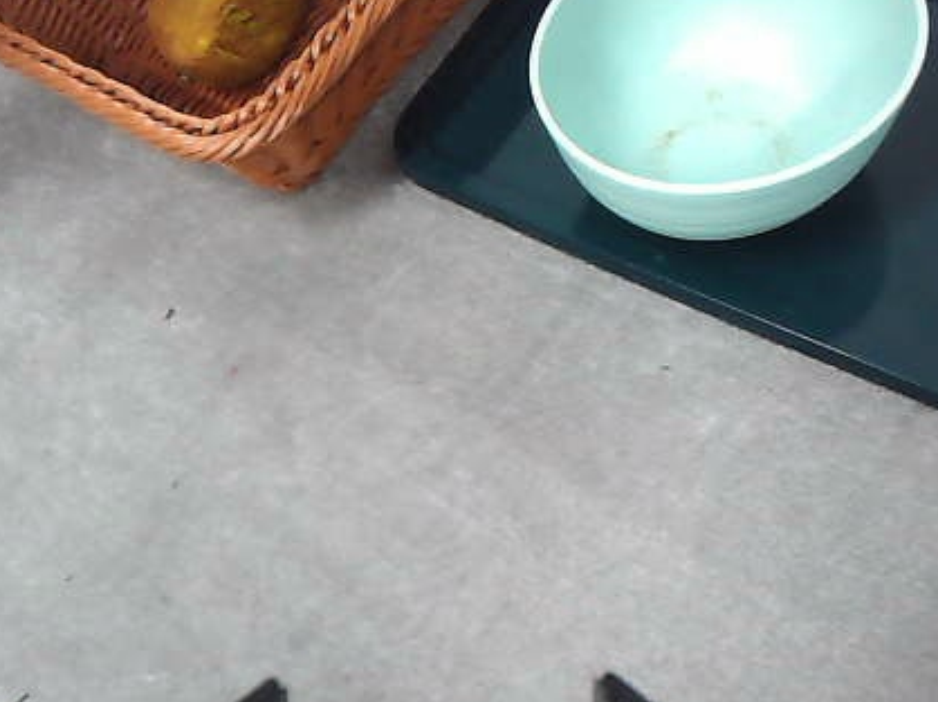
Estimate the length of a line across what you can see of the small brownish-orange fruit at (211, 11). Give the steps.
Physical span ≈ 6.6 cm
Edge pixels: (146, 11), (306, 11)
Span in the image = 306 − 146 = 160 px
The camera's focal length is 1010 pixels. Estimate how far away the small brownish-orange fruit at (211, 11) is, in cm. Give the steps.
Depth = focal length × physical span / span in the image = 1010 × 6.6 / 160 = 41.7 cm
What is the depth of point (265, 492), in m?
0.362
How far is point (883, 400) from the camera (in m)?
0.319
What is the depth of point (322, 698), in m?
0.325
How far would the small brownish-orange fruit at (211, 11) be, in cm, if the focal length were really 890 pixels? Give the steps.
Depth = focal length × physical span / span in the image = 890 × 6.6 / 160 = 36.7 cm
